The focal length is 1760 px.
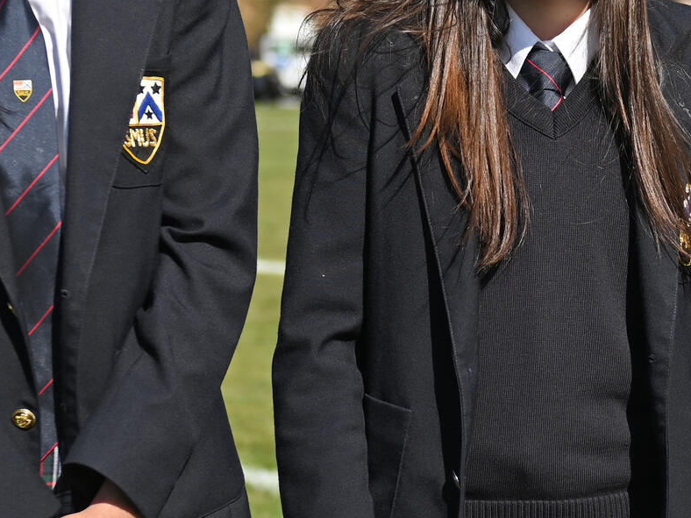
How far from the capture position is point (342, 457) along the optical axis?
2.54m

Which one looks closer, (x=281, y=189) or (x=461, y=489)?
(x=461, y=489)

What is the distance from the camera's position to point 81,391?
2438 millimetres

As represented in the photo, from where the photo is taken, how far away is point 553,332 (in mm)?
2553

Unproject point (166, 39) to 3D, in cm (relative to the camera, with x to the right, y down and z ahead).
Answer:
(-25, -31, 253)

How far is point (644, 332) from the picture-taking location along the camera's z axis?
2523mm

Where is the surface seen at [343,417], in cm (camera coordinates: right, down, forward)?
(0, 23, 255)

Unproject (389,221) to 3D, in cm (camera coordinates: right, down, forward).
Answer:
(7, -6, 260)

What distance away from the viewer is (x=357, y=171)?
2.62 m

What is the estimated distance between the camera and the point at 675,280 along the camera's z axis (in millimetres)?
2520

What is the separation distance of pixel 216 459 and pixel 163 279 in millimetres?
276

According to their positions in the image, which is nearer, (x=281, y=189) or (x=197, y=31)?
(x=197, y=31)

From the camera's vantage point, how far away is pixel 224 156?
2.54m

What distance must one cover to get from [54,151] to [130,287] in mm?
213

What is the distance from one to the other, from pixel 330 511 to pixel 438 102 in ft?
2.00

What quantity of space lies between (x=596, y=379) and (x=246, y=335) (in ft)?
24.8

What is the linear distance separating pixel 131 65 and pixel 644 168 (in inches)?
29.4

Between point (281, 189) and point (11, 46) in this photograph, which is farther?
point (281, 189)

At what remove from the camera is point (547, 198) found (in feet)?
8.52

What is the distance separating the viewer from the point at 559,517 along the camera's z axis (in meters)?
2.56

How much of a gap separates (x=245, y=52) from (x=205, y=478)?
635mm
